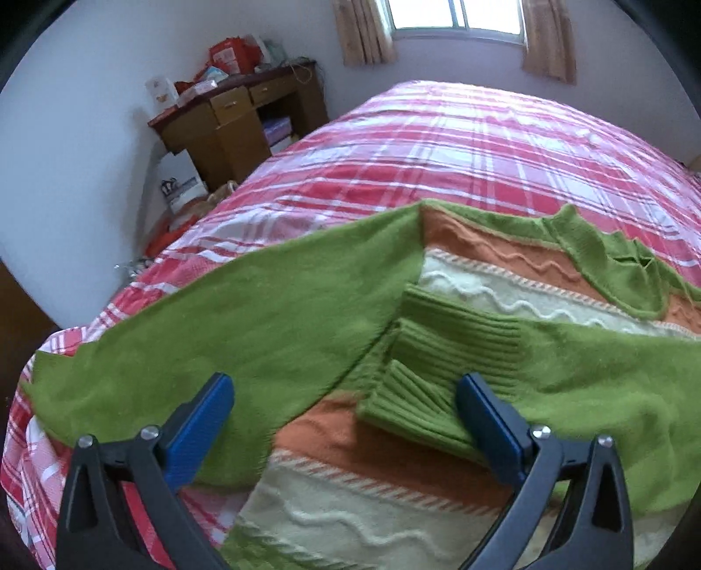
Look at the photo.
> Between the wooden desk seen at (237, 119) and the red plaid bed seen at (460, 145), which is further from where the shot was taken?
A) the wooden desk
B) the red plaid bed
A) the wooden desk
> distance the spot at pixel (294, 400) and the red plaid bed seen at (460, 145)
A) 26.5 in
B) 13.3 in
B) 13.3 in
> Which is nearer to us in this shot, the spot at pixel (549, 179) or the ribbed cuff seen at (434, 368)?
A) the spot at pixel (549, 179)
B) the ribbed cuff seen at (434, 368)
B) the ribbed cuff seen at (434, 368)
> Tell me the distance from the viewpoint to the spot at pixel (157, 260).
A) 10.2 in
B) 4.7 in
A) 10.2 in
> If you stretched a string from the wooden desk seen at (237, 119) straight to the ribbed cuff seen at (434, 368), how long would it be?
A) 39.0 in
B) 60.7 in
B) 60.7 in
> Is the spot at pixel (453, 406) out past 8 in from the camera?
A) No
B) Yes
A) No
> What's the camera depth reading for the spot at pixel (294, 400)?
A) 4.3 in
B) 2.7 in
A) 4.3 in
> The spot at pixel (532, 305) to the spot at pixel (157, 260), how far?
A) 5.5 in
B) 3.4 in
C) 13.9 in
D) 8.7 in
C) 13.9 in
